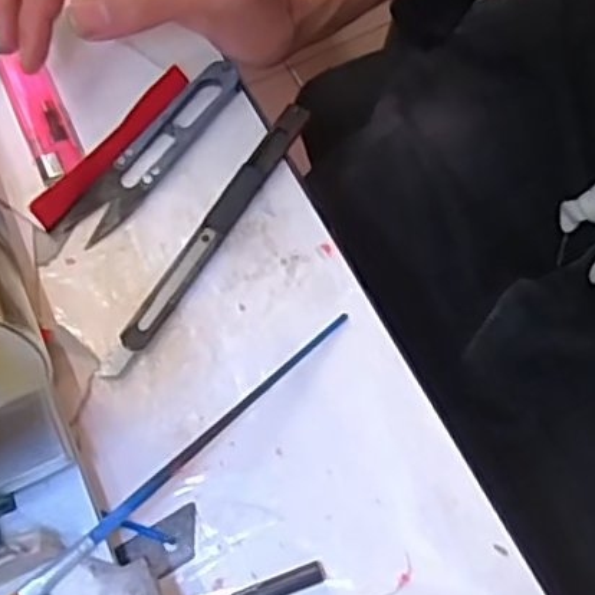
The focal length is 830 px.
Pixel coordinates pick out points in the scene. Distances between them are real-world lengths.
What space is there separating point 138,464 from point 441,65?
0.302m

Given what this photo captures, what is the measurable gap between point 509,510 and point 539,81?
231 mm

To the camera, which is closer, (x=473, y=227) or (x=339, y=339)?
(x=339, y=339)

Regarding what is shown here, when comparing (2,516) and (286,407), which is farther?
(286,407)

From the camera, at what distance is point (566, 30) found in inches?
17.72

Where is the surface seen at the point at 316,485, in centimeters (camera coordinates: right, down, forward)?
(0.7, 6.9, 30.8)

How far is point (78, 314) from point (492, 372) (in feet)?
0.689

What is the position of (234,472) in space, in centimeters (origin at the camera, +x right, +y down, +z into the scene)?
(-2.3, 6.5, 31.2)

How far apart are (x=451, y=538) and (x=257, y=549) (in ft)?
0.226

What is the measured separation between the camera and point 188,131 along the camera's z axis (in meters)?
0.362

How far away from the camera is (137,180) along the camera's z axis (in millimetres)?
359

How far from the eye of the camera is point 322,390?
322 millimetres

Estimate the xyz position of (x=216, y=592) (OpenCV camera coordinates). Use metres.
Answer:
(-0.029, 0.103, 0.294)

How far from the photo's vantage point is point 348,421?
1.040ft

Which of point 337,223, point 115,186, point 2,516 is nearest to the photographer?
point 2,516

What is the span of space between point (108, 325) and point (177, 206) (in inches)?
2.34

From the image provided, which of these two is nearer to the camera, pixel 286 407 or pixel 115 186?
pixel 286 407

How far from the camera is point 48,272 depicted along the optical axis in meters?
0.348

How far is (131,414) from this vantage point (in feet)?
1.053

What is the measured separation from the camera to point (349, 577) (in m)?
0.294

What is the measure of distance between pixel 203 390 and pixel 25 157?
0.440 feet

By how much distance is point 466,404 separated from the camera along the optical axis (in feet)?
1.408

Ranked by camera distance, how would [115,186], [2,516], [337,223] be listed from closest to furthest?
[2,516]
[115,186]
[337,223]
